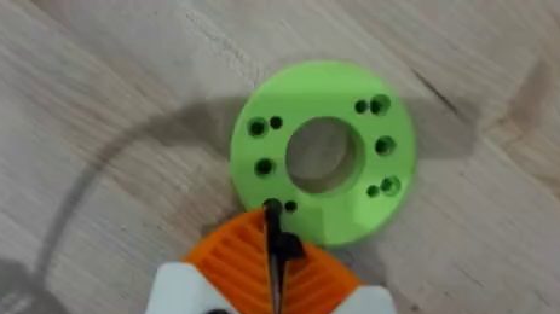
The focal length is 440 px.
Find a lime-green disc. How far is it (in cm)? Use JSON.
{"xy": [318, 89], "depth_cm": 20.0}
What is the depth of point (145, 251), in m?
0.23
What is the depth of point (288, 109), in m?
0.20
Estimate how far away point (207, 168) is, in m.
0.22
